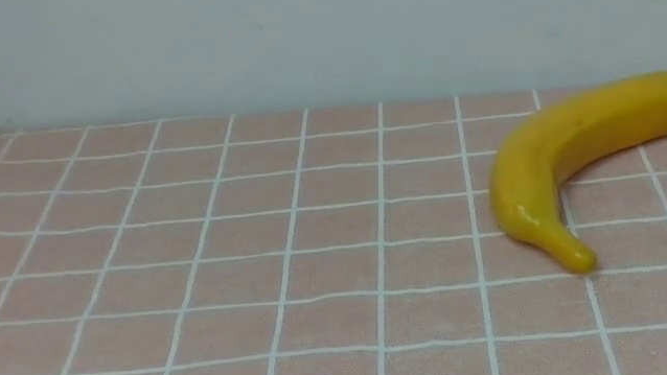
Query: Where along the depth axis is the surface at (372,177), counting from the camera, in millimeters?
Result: Depth: 502 mm.
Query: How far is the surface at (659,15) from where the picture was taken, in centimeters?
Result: I'd estimate 54.4 cm.
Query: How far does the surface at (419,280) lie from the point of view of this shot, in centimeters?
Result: I'd say 42.3 cm.
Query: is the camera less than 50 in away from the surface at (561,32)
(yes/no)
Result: Yes
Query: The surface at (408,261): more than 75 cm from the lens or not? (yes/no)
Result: No
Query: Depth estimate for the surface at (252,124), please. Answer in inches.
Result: 22.4 in.
